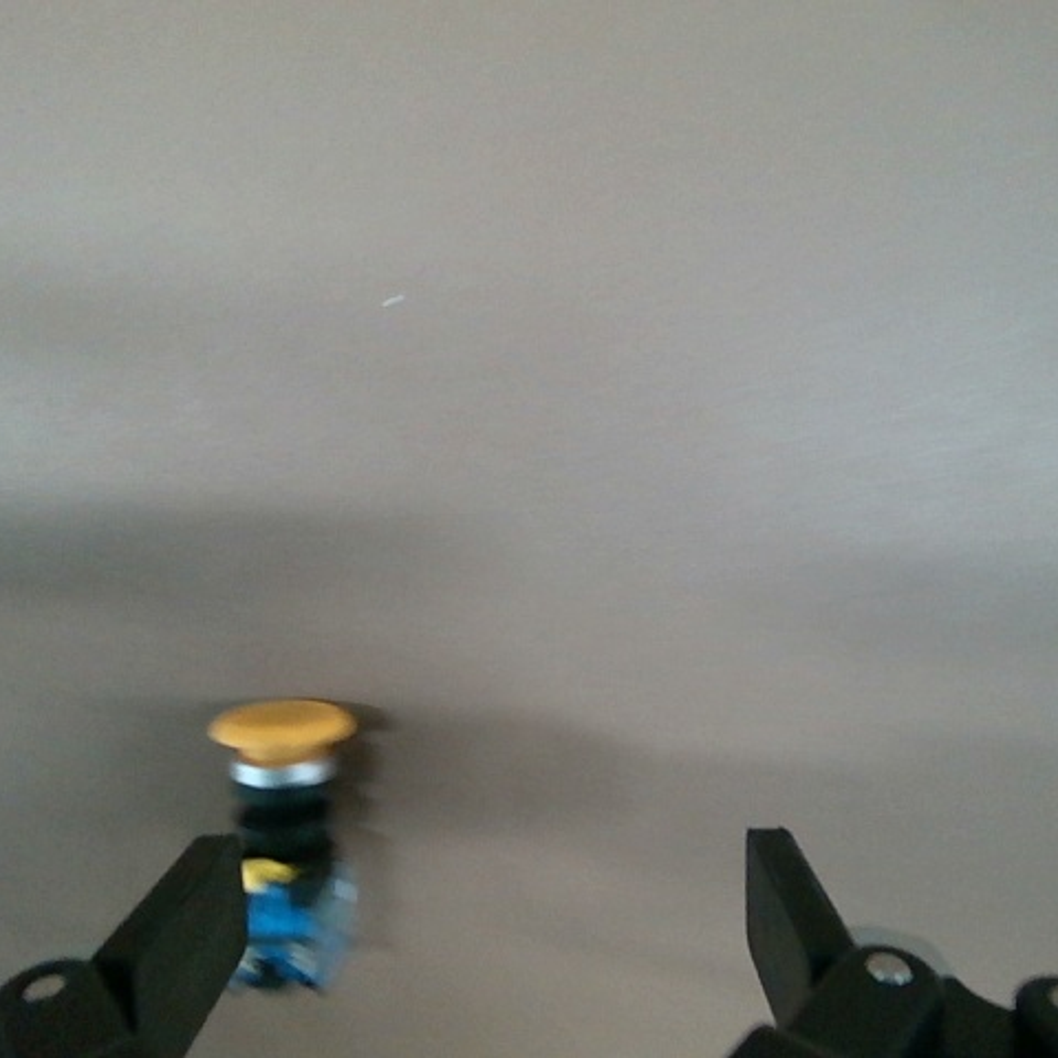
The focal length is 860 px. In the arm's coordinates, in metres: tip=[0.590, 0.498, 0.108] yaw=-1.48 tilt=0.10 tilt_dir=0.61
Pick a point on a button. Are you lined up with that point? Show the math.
Button: pixel (285, 834)
Going straight down, the gripper lands at: (531, 708)
Error right in the image: about -0.077 m
Error up in the image: about -0.036 m
Image right, in the arm's axes = (cos(yaw), sin(yaw)) = (cos(-1.48), sin(-1.48)) = (0.091, -0.996)
Image up, in the arm's axes = (-sin(yaw), cos(yaw)) = (0.996, 0.091)
Move = error right * image right + error up * image up = -0.077 * (0.091, -0.996) + (-0.036) * (0.996, 0.091) = (-0.043, 0.073) m
Goal = tip + move = (0.590, 0.498) + (-0.043, 0.073) = (0.547, 0.571) m
Length of the move = sqrt((-0.043)^2 + 0.073^2) = 0.085 m
Lined up (within 0.02 m)? 0.085 >= 0.02, so no
